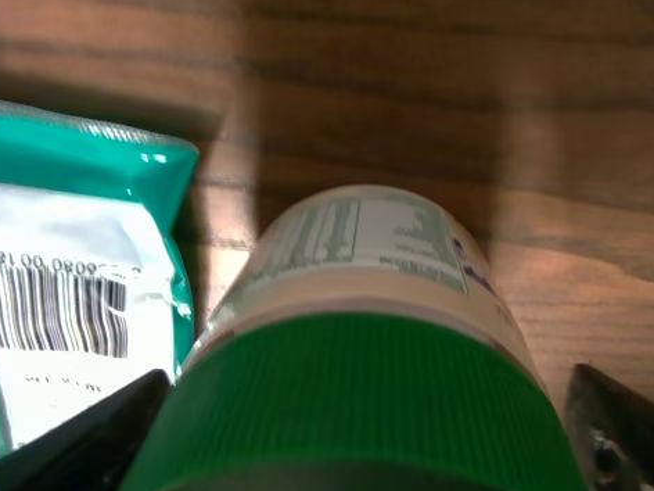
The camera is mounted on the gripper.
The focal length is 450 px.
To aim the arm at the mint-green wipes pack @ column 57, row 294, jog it 8.0 cm to the left and 1.1 cm up.
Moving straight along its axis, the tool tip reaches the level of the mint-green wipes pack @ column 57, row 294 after 2.8 cm.
